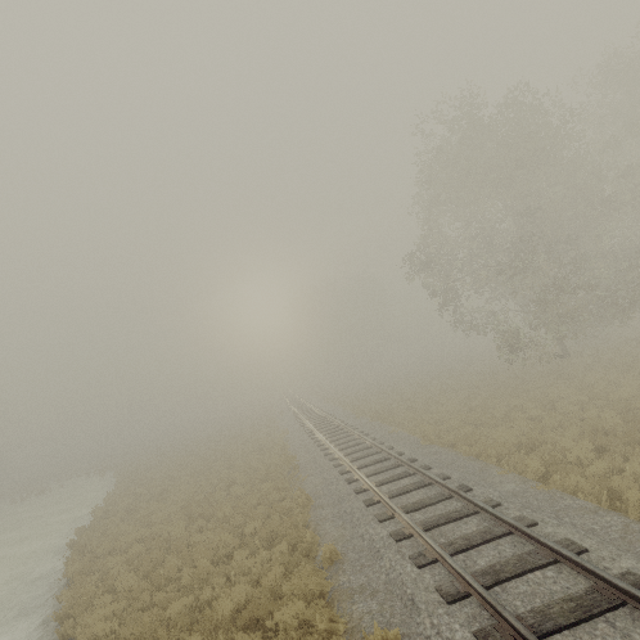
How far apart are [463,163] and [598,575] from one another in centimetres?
2470

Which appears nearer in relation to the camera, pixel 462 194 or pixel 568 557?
pixel 568 557

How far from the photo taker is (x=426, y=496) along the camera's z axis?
1109 cm

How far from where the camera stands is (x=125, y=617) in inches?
376

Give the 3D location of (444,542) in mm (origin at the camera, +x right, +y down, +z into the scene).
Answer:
(2408, 4416, 8421)

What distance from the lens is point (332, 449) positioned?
19.2 meters

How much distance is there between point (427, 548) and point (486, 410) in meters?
12.3

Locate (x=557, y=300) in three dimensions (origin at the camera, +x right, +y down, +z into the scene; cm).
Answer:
(1177, -99, 2167)

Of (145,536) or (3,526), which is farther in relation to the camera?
(3,526)

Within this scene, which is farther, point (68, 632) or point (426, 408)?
point (426, 408)

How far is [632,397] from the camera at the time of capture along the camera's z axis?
15903 millimetres

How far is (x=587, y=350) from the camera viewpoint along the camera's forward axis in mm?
28325

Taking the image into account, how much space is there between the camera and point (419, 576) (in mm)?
7612

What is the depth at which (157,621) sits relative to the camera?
354 inches

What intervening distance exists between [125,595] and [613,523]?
11.6m

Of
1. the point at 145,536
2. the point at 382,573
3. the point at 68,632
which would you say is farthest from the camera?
the point at 145,536

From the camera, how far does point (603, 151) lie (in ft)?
83.8

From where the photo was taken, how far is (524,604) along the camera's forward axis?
246 inches

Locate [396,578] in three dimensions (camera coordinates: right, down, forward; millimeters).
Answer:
(1384, 4829, 7863)

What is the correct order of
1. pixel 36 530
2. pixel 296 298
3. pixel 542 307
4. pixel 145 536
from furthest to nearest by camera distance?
pixel 296 298 → pixel 36 530 → pixel 542 307 → pixel 145 536

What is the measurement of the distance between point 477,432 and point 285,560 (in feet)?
32.0

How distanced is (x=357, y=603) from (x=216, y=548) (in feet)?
20.9

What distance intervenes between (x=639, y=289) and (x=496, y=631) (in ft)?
75.9
